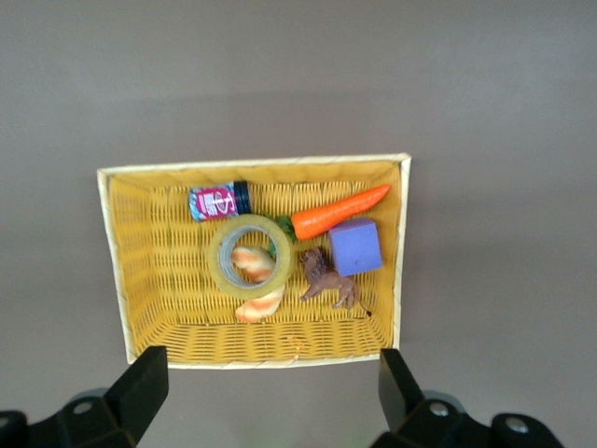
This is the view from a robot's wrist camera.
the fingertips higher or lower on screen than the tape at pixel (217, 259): lower
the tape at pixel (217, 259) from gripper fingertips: 33.0 cm
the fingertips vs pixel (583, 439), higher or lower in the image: higher
